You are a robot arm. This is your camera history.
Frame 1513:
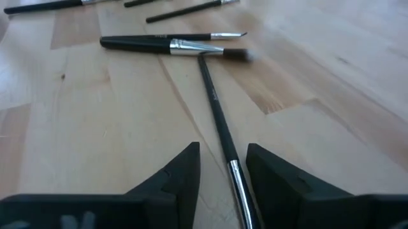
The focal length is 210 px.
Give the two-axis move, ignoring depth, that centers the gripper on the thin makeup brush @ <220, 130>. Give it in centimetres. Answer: Left by 0.1 cm / up by 0.1 cm.
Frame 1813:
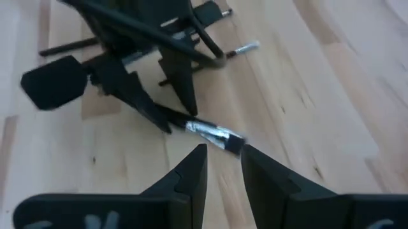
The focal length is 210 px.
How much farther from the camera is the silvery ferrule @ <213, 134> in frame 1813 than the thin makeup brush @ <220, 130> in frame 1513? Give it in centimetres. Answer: 9.1 cm.
